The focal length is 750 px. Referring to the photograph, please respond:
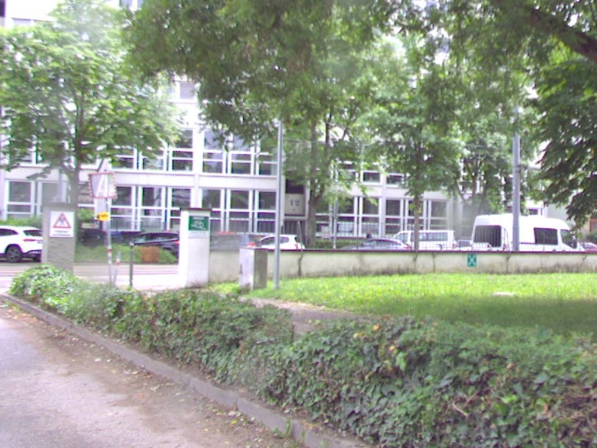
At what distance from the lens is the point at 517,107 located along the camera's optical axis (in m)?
16.4

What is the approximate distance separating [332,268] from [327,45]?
13.9m

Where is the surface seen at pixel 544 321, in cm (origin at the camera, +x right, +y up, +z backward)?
(352, -136, -1036)

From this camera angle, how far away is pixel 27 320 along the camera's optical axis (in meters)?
12.5

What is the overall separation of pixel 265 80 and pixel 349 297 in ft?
15.6

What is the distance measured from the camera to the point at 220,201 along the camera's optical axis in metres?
50.1

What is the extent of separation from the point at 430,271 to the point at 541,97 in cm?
692

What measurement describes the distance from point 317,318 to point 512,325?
305cm

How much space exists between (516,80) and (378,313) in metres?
7.09

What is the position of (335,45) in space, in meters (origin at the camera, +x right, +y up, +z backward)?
(0.35, 1.58, -6.85)

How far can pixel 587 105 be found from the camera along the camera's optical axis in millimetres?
13506

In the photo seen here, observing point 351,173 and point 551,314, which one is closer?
point 551,314

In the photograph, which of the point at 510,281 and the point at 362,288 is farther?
the point at 510,281

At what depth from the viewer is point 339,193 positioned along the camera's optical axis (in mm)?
47004

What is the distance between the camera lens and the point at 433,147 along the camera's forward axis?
1082 inches

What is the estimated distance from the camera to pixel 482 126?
14.1 m

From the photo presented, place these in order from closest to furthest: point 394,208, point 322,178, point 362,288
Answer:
point 362,288 < point 322,178 < point 394,208

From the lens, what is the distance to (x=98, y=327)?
9.91m

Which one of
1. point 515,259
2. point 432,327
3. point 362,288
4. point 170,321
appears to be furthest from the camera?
point 515,259

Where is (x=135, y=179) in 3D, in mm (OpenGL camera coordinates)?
(-10049, 2772, -49720)

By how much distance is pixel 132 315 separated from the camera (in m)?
8.93

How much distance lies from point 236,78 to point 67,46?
27380mm

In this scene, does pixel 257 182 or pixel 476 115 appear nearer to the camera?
pixel 476 115
